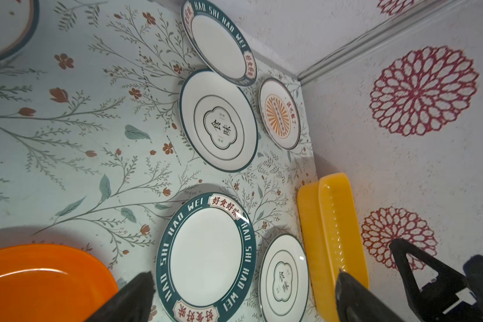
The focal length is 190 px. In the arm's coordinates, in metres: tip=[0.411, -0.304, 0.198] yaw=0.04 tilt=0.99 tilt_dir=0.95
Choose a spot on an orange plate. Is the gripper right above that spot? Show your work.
Orange plate: pixel (46, 285)
Going straight down, the gripper lands at: (127, 251)
Gap right in the picture ≈ -0.066 m
Gap up in the picture ≈ -0.021 m
Picture right, in the arm's axes = (cos(yaw), sin(yaw)) = (cos(0.04), sin(0.04)) = (0.999, 0.040)
Picture up, in the arm's axes = (-sin(yaw), cos(yaw)) = (-0.040, 0.999)
Move = gap right × picture right + gap up × picture up = -0.066 × (0.999, 0.040) + (-0.021) × (-0.040, 0.999) = (-0.065, -0.024) m
Goal = tip + move = (0.411, -0.304) + (-0.065, -0.024) = (0.346, -0.328) m
Distance to move = √((-0.065)² + (-0.024)²) = 0.069 m
Lined up (within 0.02 m)? 0.069 ≥ 0.02, so no
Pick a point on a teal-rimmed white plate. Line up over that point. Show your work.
Teal-rimmed white plate: pixel (284, 285)
Going straight down, the gripper lands at: (127, 251)
Gap right in the picture ≈ 0.315 m
Gap up in the picture ≈ -0.091 m
Picture right, in the arm's axes = (cos(yaw), sin(yaw)) = (cos(0.04), sin(0.04)) = (0.999, 0.040)
Picture up, in the arm's axes = (-sin(yaw), cos(yaw)) = (-0.040, 0.999)
Move = gap right × picture right + gap up × picture up = 0.315 × (0.999, 0.040) + (-0.091) × (-0.040, 0.999) = (0.318, -0.078) m
Goal = tip + move = (0.411, -0.304) + (0.318, -0.078) = (0.729, -0.382) m
Distance to move = √(0.318² + (-0.078)²) = 0.327 m
Lined up to begin with (within 0.02 m)? 0.327 ≥ 0.02, so no
